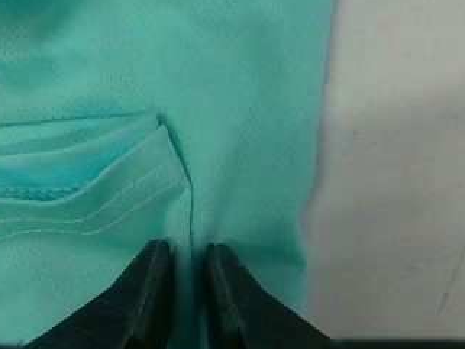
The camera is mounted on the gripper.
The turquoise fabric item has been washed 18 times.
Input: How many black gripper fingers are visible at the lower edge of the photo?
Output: Two
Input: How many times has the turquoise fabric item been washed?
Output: 18 times
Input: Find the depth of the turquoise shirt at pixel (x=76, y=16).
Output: It's roughly 151mm from the lens.
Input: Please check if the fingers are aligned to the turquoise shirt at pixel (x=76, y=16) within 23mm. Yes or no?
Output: no
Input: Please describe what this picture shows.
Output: A turquoise piece of fabric with stitched hems lies on a pale surface, with the dark fingers of a gripper positioned at a fold in it.
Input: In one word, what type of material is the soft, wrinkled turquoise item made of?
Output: Fabric
